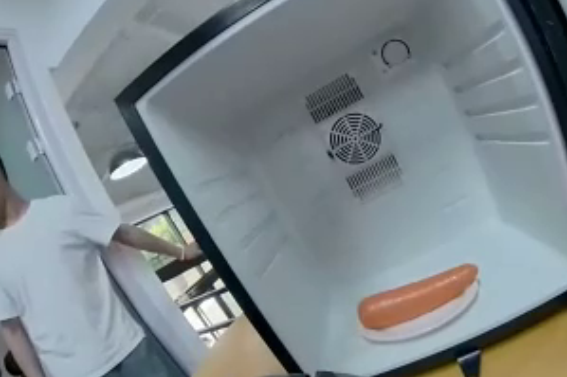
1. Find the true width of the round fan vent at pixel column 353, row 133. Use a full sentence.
The round fan vent at pixel column 353, row 133 is roughly 3.2in across.
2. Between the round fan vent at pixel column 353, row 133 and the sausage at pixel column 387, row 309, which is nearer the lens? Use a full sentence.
For the sausage at pixel column 387, row 309 versus the round fan vent at pixel column 353, row 133, closer to the camera is the sausage.
